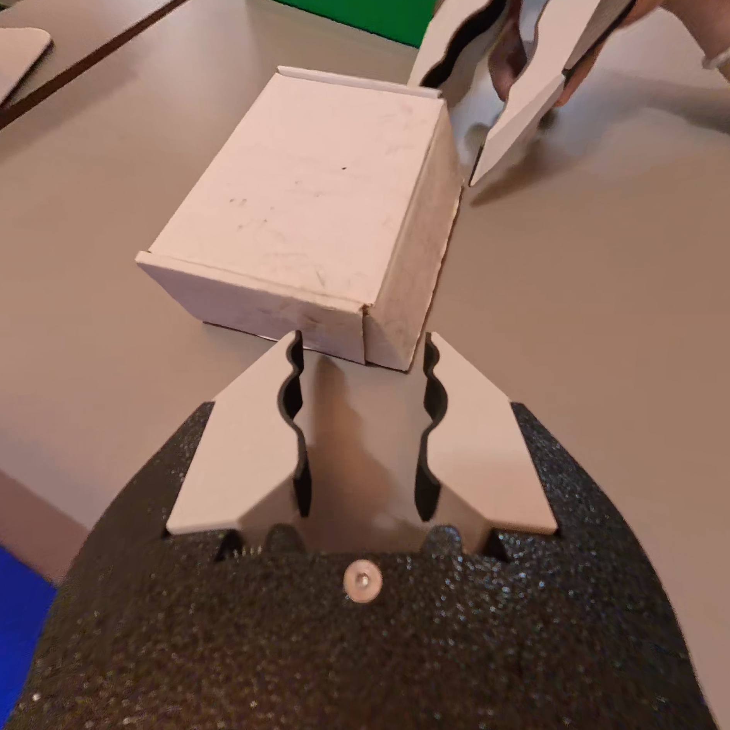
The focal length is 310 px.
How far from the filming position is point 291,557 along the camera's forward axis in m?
0.05

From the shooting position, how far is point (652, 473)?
0.479 feet

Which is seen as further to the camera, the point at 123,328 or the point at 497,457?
the point at 123,328

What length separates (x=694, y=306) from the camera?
0.18 m

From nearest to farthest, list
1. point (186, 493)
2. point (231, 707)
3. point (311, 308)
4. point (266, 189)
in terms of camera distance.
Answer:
point (231, 707) < point (186, 493) < point (311, 308) < point (266, 189)

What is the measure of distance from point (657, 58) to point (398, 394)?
40.2 centimetres

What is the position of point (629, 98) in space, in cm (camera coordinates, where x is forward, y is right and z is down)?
(26.2, 22.1, -22.2)

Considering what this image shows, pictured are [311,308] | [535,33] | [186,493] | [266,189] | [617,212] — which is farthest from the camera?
[617,212]

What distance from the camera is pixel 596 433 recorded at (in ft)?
0.51

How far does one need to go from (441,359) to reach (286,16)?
44.1 cm

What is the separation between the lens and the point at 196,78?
288 millimetres

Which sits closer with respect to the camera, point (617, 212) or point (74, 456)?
point (74, 456)

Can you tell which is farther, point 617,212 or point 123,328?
point 617,212

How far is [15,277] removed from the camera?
201mm

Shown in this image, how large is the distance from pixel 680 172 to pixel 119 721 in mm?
366

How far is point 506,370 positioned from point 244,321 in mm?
142

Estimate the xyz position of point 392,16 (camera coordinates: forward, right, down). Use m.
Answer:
(0.292, 0.025, -0.323)

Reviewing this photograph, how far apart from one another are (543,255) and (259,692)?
0.764 feet

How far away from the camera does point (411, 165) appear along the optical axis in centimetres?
15.5

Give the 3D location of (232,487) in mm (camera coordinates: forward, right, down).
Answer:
(69, -29, 27)

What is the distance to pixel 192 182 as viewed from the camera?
0.23 metres

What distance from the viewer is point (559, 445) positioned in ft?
0.26

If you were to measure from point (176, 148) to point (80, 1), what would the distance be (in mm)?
311
